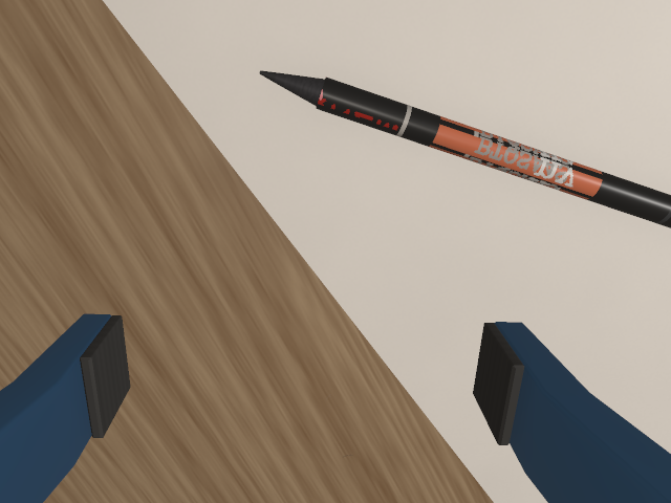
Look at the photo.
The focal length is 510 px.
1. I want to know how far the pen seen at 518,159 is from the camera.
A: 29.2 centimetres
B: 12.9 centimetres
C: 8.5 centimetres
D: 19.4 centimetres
B
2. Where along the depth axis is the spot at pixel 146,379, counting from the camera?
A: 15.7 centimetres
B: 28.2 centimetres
A
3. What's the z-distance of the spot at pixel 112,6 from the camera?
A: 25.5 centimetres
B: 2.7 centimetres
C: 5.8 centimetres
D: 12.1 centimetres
D
